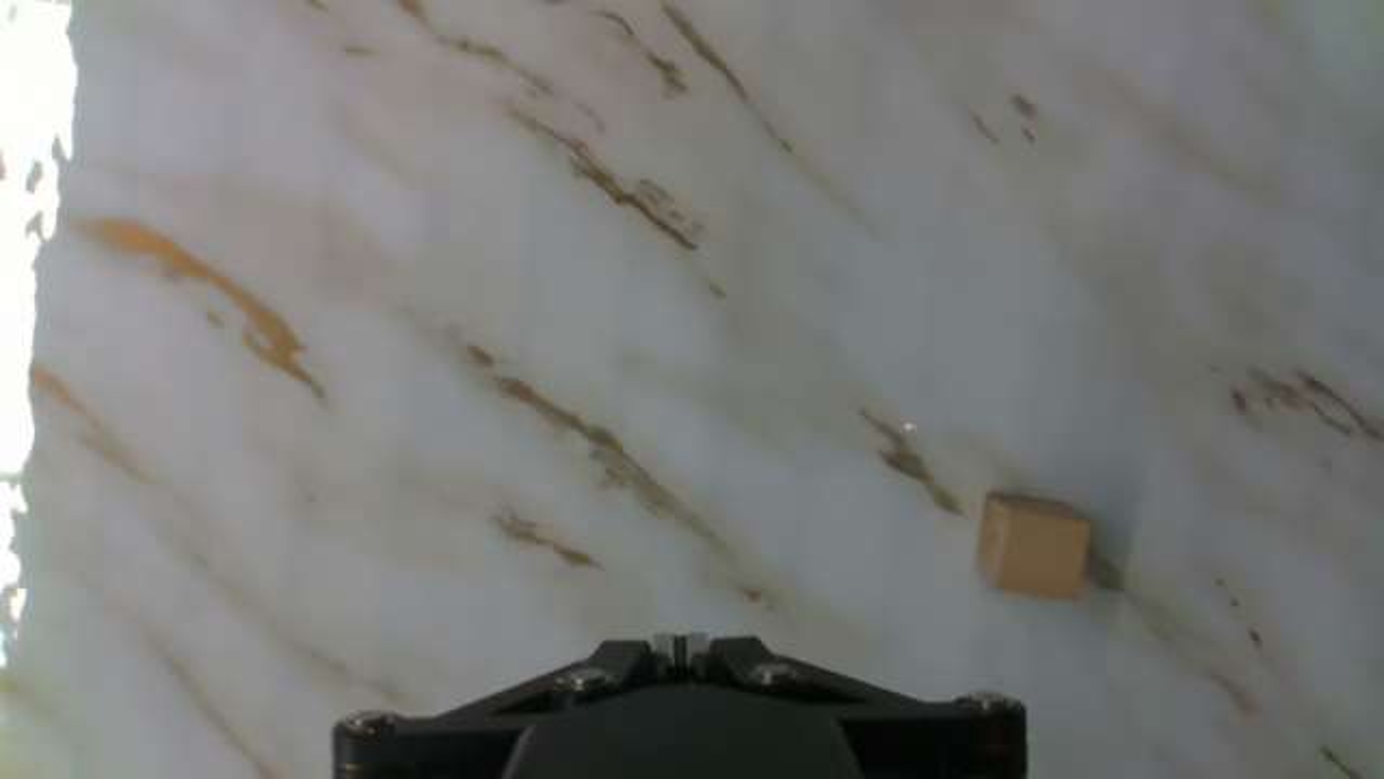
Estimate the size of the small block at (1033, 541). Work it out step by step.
Actual size ≈ 3.4 cm
Edges: (1026, 591), (1040, 501)
Apparent size = sqrt((1040 - 1026)^2 + (591 - 501)^2) = 91 px
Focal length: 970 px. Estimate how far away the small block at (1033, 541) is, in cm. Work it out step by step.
Depth = focal length * actual size / apparent size = 970 * 3.4 / 91 = 36.2 cm
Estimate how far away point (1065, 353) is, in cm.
38.3
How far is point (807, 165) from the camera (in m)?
0.377
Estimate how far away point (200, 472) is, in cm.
39.2
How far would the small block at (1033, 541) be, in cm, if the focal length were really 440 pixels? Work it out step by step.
Depth = focal length * actual size / apparent size = 440 * 3.4 / 91 = 16.4 cm
